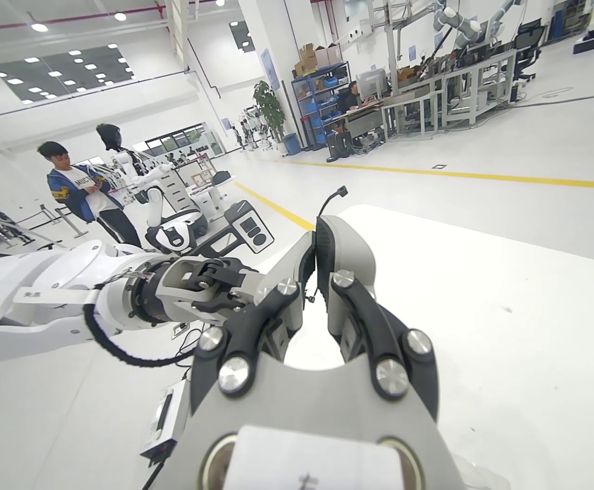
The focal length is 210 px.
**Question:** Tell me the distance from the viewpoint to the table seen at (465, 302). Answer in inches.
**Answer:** 14.0in.

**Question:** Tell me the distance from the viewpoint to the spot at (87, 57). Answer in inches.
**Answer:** 183.8in.

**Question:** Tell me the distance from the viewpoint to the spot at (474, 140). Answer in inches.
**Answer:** 106.9in.

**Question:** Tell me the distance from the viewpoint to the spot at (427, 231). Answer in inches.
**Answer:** 21.0in.

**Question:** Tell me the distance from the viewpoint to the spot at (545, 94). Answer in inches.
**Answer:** 126.0in.

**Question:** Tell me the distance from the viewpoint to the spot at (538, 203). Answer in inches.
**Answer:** 59.0in.

